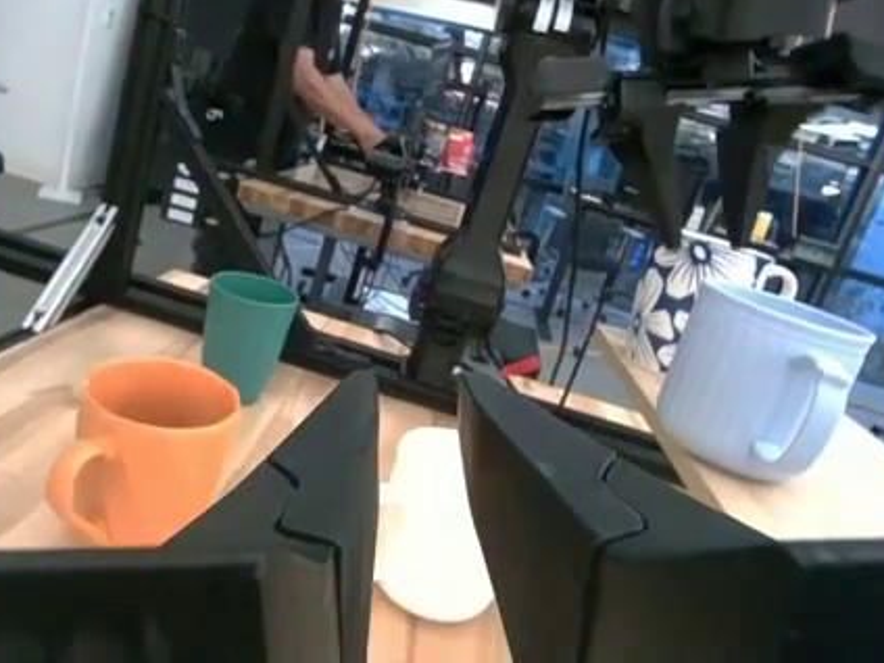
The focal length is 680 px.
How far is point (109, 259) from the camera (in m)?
0.716
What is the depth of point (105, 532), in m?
0.359
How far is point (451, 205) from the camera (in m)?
2.030
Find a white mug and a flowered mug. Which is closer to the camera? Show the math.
White mug: pixel (430, 572), depth ≈ 38.5 cm
Flowered mug: pixel (703, 259), depth ≈ 48.1 cm
Comparison: 38.5 < 48.1
Closer to the camera: white mug
